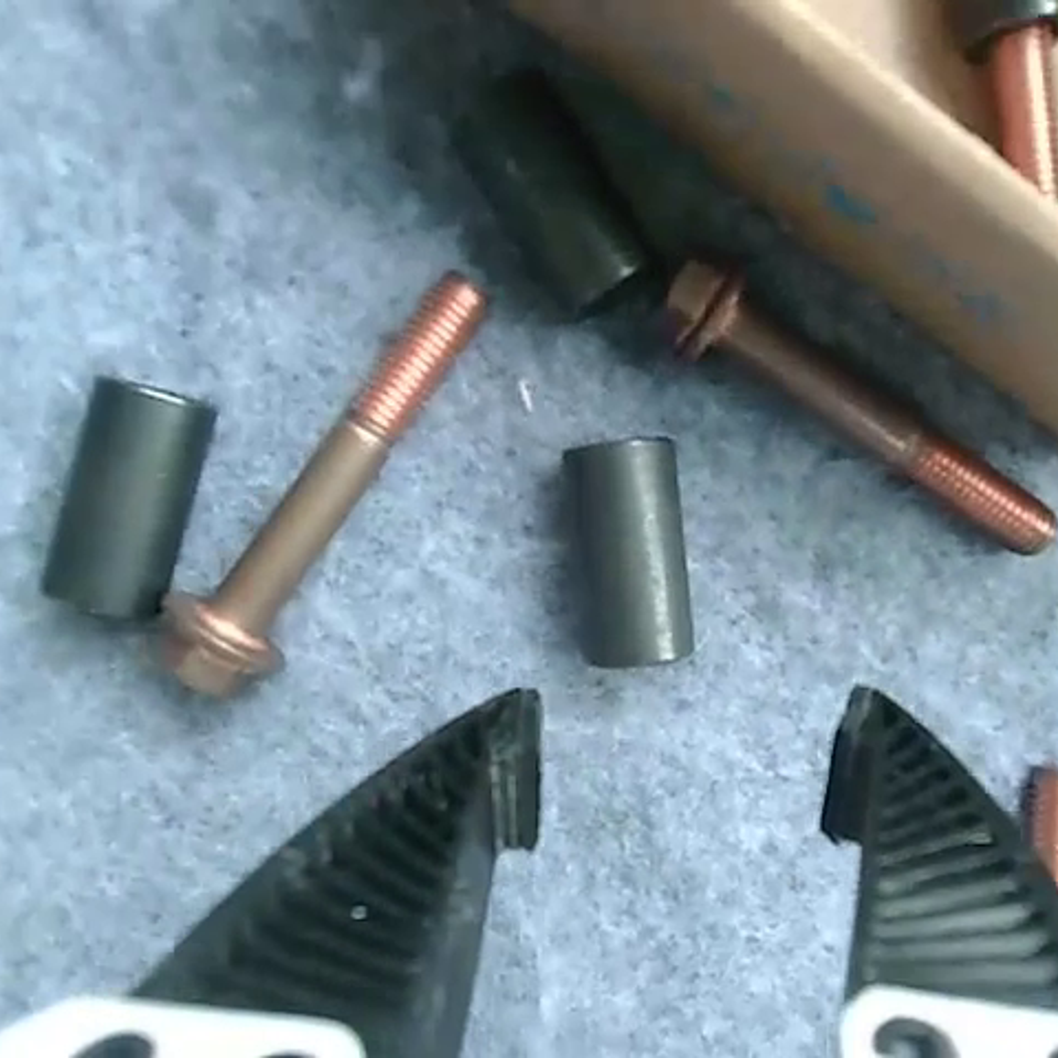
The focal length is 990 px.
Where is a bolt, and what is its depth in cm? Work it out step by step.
Position in the image: (217, 649)
Edge pixels: (182, 679), (466, 345)
Size in the image = √((466 − 182)² + (679 − 345)²) = 438 px
Real size ≈ 6.6 cm
Depth = focal length × real size / size in the image = 990 × 6.6 / 438 = 14.9 cm
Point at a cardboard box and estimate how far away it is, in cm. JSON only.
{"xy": [829, 104], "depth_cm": 11.6}
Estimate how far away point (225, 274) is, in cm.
15.9
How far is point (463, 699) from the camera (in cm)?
16.4
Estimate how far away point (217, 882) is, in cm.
16.3
